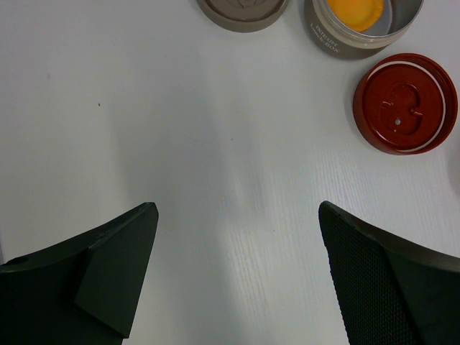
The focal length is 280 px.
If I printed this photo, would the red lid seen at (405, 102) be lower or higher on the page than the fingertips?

higher

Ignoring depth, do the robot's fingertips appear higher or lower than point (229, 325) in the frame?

higher

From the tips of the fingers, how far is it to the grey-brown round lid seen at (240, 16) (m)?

0.260 m

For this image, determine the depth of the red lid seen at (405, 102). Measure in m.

0.328 m

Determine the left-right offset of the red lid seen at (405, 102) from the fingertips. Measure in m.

0.199 m right

